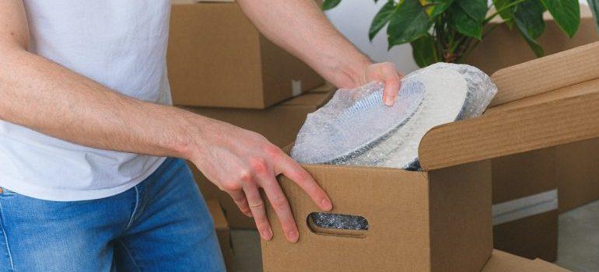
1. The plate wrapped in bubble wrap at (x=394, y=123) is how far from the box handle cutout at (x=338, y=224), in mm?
~158 millimeters.
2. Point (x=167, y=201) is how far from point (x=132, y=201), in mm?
~103 millimeters.
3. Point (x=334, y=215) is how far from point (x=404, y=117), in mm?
~164 millimeters.
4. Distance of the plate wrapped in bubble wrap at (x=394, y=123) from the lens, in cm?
~153.9 centimeters.
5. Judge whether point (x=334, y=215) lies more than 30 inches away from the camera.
Yes.
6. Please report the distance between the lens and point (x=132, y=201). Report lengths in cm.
~185.9 centimeters.
